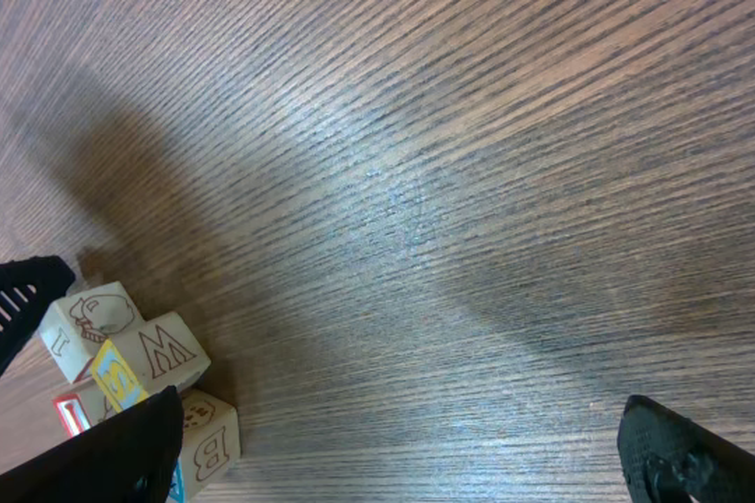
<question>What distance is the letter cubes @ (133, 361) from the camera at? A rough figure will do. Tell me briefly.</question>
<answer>Maybe 0.17 m.</answer>
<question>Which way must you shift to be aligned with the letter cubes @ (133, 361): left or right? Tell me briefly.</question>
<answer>Easy: left.</answer>
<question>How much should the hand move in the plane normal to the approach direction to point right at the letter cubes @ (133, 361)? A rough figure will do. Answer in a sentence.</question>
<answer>You'd move 0.10 m to the left and 0.04 m down.</answer>
